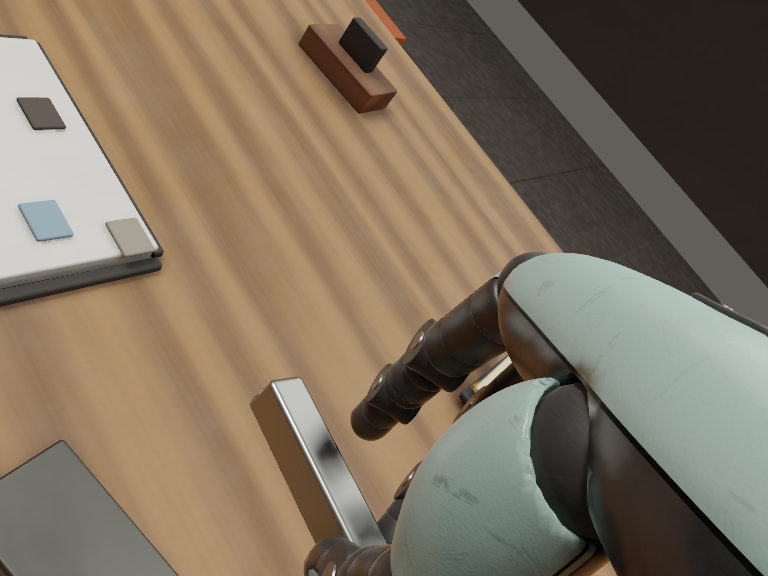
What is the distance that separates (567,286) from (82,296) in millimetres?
308

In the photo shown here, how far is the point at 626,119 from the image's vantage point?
412.6 cm

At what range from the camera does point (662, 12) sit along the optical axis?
3.852 meters

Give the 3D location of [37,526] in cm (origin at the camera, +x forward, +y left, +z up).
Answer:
(26.4, 14.8, -10.2)

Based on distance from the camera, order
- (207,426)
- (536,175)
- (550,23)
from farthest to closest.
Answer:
(550,23) > (536,175) > (207,426)

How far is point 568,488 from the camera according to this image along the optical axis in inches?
3.26

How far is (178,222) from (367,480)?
0.208m

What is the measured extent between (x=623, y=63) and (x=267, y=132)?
4134mm

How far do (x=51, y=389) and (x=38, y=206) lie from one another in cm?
10.6

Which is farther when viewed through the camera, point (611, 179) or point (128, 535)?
point (611, 179)

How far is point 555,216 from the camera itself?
2.690m

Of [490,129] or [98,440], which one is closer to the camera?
[98,440]

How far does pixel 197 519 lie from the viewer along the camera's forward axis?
309mm

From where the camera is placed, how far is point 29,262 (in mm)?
324

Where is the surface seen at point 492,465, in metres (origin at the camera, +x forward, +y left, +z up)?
(0.089, -0.016, -0.025)

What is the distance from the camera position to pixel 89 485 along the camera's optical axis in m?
0.285

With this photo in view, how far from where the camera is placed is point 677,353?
77 millimetres

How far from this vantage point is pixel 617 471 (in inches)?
2.86

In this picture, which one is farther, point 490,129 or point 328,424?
point 490,129

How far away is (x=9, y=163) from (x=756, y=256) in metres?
4.284

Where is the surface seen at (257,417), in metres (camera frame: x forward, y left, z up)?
(0.191, 0.039, -0.040)

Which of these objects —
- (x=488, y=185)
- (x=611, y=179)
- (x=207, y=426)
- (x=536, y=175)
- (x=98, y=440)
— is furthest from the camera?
(x=611, y=179)

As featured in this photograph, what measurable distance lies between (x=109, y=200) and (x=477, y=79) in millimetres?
2969
